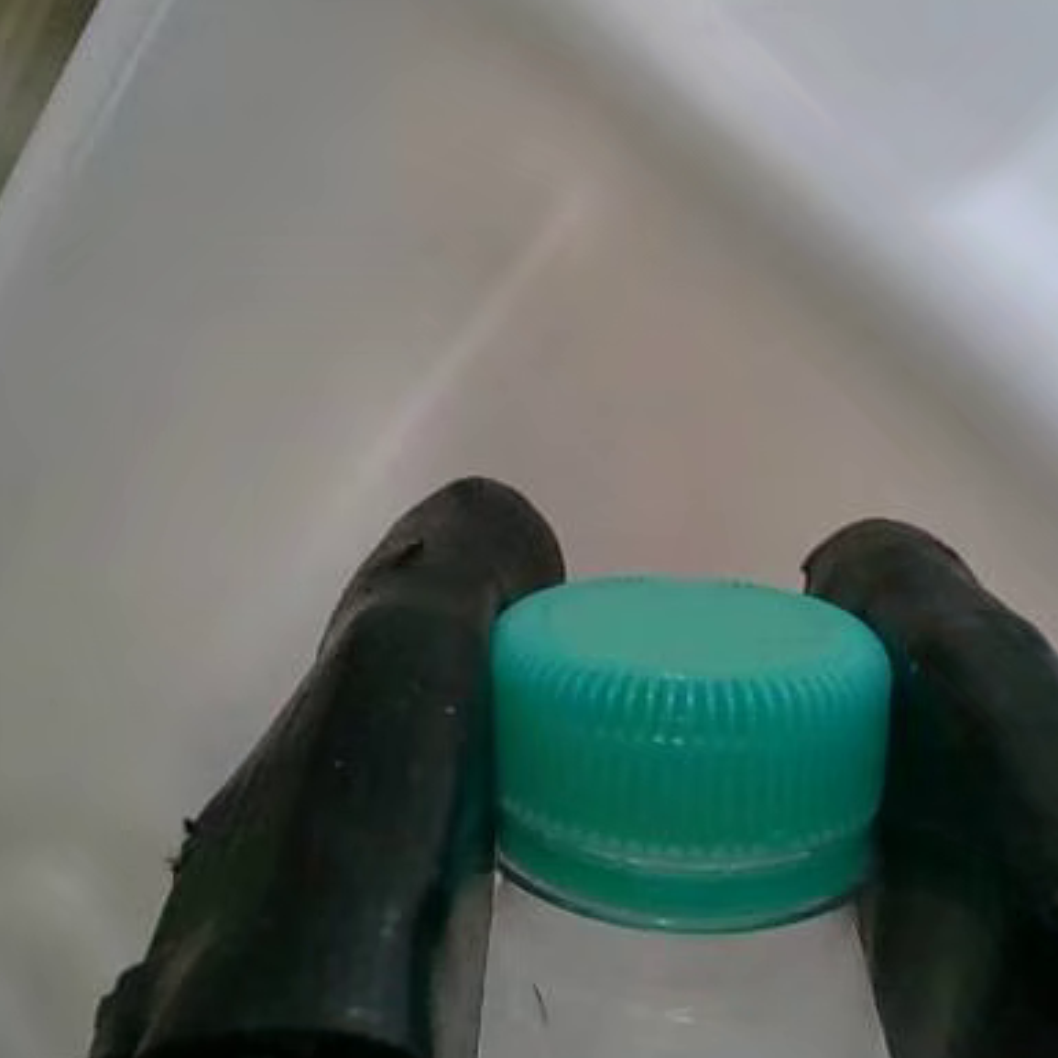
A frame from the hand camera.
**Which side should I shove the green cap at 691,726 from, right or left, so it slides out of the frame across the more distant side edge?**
right

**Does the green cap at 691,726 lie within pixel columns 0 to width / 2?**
no

